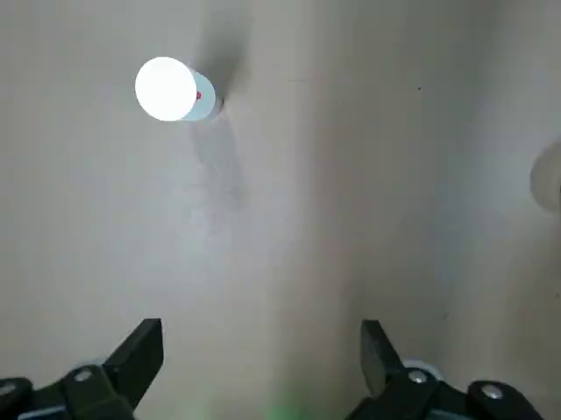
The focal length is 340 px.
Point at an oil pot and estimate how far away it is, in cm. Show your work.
Location: (167, 87)
Edge pixels: (161, 120), (191, 68)
Apparent size = √((191 - 161)² + (120 - 68)²) = 60 px
Real size ≈ 5.8 cm
Distance from the camera = focal length · real size / apparent size = 340 · 5.8 / 60 = 32.9 cm
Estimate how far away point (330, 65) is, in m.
0.489
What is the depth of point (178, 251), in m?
0.560
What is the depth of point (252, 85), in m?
0.494
